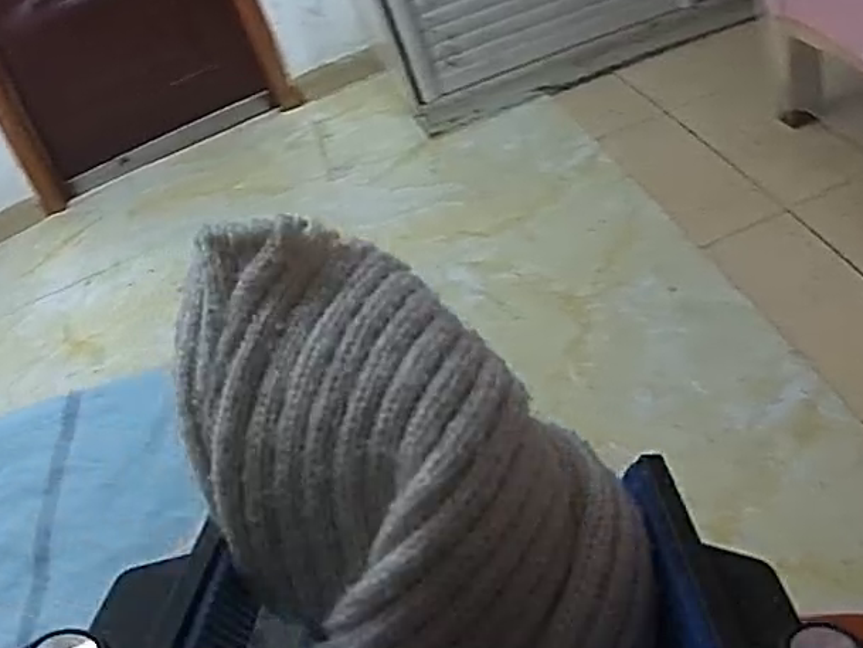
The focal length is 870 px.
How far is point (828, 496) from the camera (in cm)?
102.4
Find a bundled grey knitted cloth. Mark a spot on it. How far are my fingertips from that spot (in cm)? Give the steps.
Where the fingertips would meet: pixel (449, 512), depth ≈ 12.9 cm
Bundled grey knitted cloth: pixel (410, 523), depth ≈ 8.9 cm
Ahead = object depth - fingertip depth = 8.9 - 12.9 = -4.0 cm
Right of the fingertips ≈ -0.4 cm
Down from the fingertips ≈ -1.0 cm
Distance = √(ahead² + right² + down²) = √((-4.0)² + (-0.4)² + (-1.0)²) = 4.1 cm
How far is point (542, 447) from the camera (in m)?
0.097
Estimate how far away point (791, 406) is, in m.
1.163
